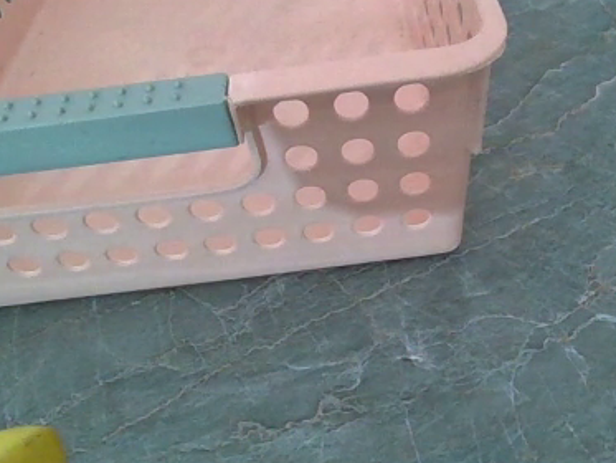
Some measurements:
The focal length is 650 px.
Find the distance between pixel 213,324 and the pink basket @ 180,65.

5.6 in

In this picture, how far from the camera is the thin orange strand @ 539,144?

no thin orange strand visible

What's the camera depth reading for pixel 240,293?

8.3 in

